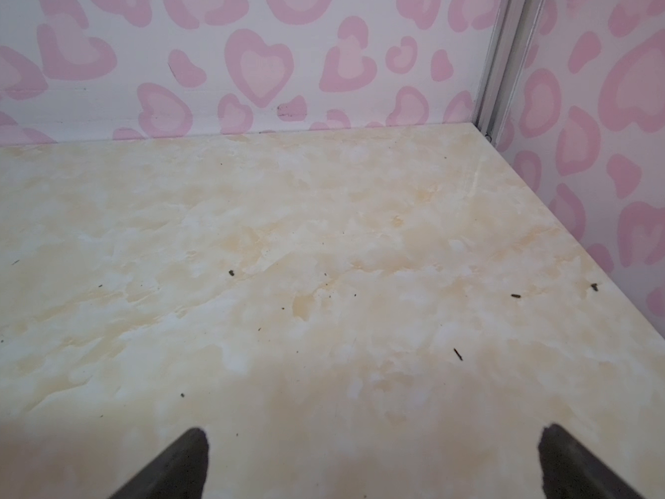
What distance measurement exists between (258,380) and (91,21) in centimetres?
36.9

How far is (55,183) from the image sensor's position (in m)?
0.337

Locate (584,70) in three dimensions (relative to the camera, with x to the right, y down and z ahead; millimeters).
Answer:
(252, -167, 307)

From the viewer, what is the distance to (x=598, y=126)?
0.297 m

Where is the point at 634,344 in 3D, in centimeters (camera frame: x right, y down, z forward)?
(20.3, 6.0, 19.9)

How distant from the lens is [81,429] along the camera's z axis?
0.185 meters

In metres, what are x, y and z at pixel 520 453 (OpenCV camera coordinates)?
(0.099, 0.100, 0.162)

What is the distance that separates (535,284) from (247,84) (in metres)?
0.364

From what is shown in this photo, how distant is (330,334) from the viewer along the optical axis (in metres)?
0.216

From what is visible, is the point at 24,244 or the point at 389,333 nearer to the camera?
the point at 389,333

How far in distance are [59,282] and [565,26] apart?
1.626ft

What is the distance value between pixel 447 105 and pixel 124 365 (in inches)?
17.30

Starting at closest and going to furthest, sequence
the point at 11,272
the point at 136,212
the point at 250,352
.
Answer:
the point at 250,352 < the point at 11,272 < the point at 136,212

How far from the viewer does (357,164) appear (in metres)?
0.357

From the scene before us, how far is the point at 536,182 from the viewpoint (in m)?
0.385

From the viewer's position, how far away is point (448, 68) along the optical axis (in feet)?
1.353

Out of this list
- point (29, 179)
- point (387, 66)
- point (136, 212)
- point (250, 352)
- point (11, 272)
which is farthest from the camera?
point (387, 66)

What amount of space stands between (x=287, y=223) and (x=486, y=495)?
222 millimetres

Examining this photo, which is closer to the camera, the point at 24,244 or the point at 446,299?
the point at 446,299

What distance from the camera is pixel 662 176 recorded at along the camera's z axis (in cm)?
24.5

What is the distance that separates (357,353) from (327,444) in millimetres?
51

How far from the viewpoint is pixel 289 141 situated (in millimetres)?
388
